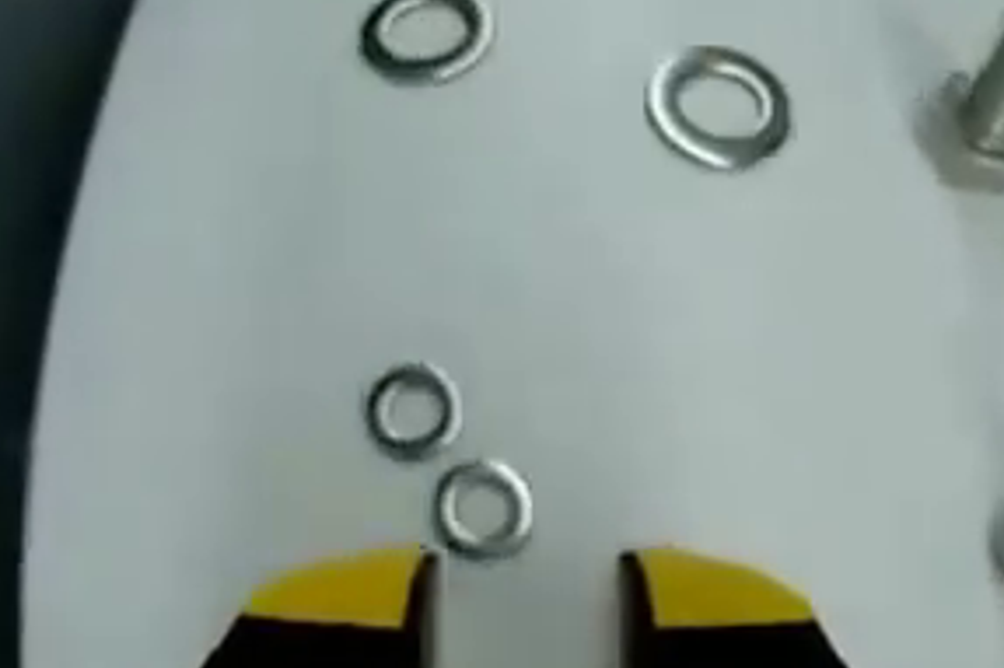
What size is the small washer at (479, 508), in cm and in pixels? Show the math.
Physical size ≈ 1.9 cm
Opposite edges: (435, 508), (533, 508)
Size in pixels = 533 - 435 = 98 px
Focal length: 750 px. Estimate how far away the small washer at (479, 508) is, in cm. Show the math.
Distance from the camera = focal length * physical size / size in pixels = 750 * 1.9 / 98 = 14.5 cm
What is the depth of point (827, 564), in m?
0.123
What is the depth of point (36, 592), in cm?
12.8
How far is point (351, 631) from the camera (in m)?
0.078
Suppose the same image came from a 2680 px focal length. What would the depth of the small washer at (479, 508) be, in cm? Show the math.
Distance from the camera = focal length * physical size / size in pixels = 2680 * 1.9 / 98 = 52.0 cm
